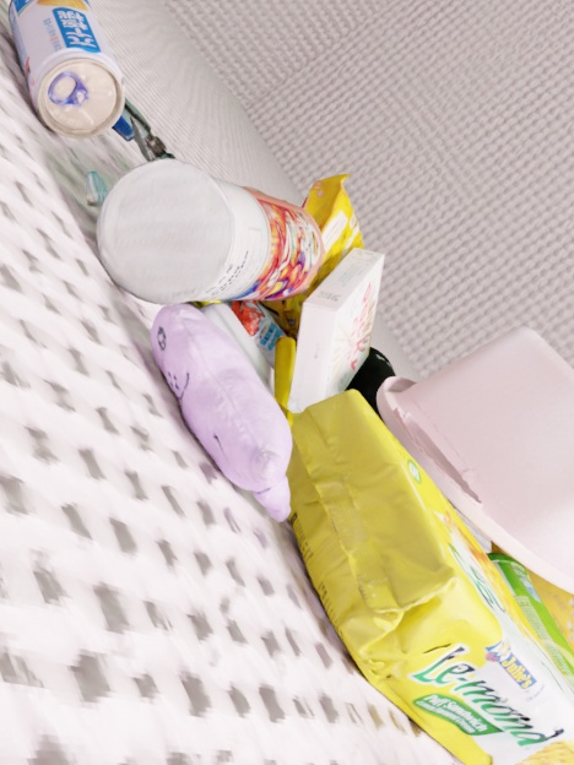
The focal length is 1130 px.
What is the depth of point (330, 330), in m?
0.792
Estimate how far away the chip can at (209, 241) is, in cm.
65.1
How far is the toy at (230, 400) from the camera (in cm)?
51.3
